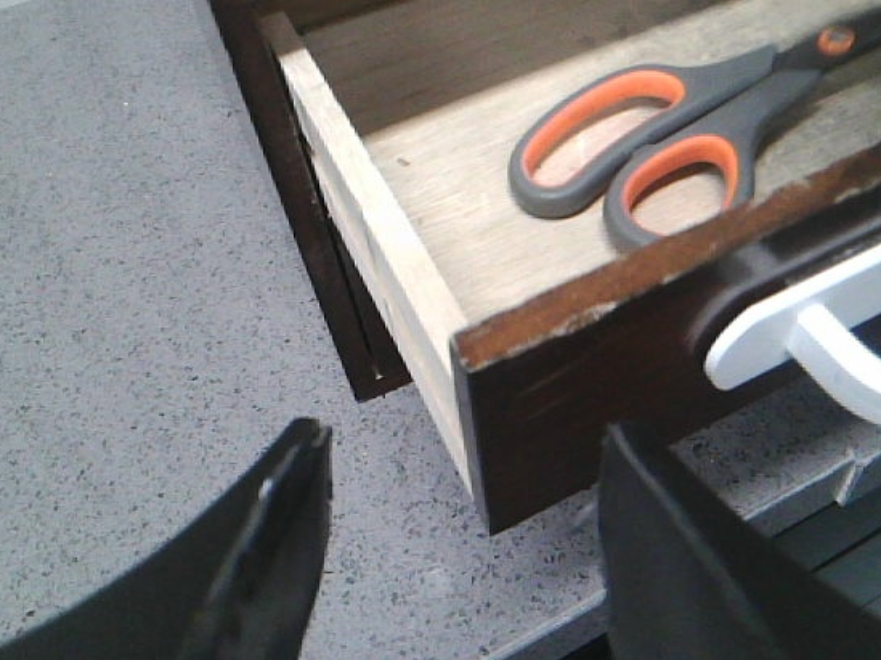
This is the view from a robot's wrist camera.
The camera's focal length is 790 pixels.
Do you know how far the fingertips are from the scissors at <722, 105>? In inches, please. ~8in
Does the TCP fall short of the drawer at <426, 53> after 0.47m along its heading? Nope
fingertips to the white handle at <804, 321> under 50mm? Nope
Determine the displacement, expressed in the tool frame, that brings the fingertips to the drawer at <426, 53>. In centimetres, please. 1cm to the left / 4cm up / 22cm forward
